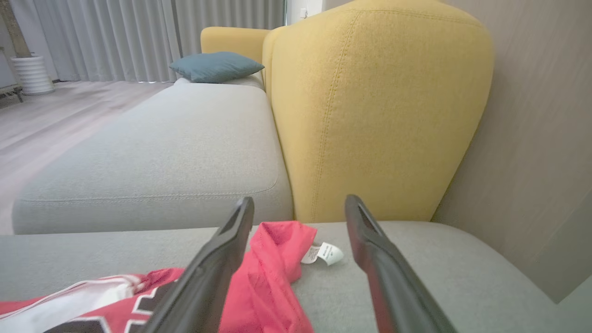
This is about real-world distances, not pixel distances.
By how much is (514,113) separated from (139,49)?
3.79 metres

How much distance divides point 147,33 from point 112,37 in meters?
0.45

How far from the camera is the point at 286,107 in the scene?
2.102 ft

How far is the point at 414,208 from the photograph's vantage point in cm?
46.5

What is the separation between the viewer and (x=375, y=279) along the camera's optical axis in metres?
0.07

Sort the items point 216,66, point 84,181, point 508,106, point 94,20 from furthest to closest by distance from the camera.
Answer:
point 94,20, point 216,66, point 84,181, point 508,106

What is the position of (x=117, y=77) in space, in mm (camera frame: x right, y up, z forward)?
(-2388, 1447, 2955)

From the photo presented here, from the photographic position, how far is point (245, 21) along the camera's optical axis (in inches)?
113.59

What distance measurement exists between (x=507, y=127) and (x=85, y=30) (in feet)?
13.57

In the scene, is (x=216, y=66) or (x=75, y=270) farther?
(x=216, y=66)

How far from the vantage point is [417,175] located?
1.366ft

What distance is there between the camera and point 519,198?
1.160ft

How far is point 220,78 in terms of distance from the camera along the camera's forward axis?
53.30 inches

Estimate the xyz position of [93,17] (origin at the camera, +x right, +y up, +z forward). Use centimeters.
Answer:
(-245.7, 203.0, 259.8)

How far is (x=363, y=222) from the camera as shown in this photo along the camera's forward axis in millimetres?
90

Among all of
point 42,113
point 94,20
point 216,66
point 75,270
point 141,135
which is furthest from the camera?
point 94,20

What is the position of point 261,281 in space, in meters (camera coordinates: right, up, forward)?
(-0.033, -0.090, 0.212)

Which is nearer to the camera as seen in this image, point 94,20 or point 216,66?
point 216,66

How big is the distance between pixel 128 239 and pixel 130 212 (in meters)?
0.16

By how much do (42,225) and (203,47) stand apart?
2.46 metres

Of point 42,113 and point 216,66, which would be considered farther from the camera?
point 42,113

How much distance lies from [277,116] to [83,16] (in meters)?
3.51

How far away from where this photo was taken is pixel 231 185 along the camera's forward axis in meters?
0.47
